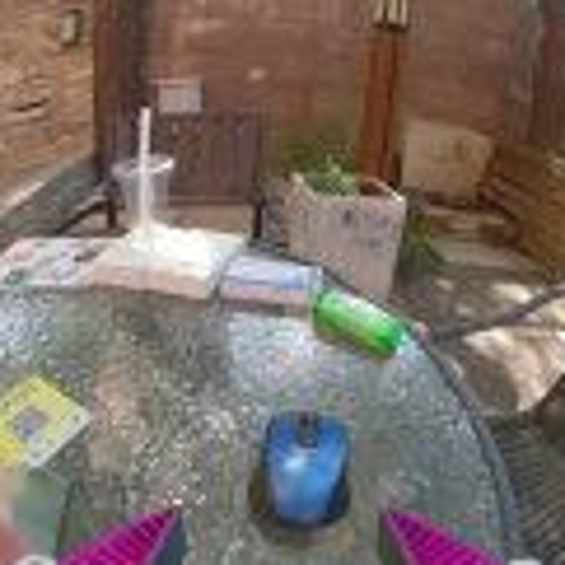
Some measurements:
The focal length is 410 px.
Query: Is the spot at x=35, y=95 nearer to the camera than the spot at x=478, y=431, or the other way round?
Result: The spot at x=478, y=431.
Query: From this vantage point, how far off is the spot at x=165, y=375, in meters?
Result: Roughly 0.33 metres.
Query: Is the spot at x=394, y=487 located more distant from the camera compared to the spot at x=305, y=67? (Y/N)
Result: N.
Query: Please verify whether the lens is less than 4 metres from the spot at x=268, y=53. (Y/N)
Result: Y.
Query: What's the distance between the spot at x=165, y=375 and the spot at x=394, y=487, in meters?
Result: Roughly 0.20 metres.
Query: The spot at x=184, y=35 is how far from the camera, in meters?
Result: Roughly 2.73 metres.
